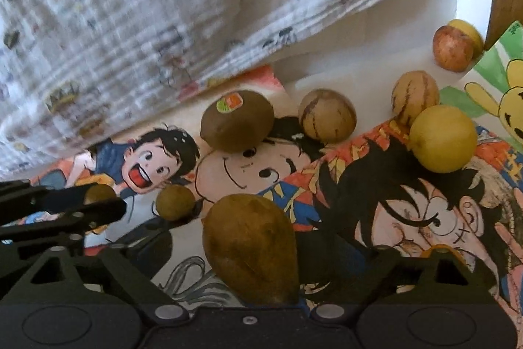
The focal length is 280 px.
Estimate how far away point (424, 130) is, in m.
0.180
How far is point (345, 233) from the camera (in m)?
0.177
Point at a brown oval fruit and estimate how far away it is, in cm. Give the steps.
Location: (238, 121)
Edges: (206, 142), (268, 101)
Size in pixels = sqrt((268 - 206)^2 + (142 - 101)^2) = 74 px
Actual size: about 6.2 cm
Depth = focal length * actual size / size in pixels = 280 * 6.2 / 74 = 23.5 cm
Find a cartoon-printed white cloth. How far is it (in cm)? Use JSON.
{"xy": [89, 23], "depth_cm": 16.4}
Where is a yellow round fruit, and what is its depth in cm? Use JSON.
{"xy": [443, 136], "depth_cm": 16.9}
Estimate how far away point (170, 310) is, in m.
0.056
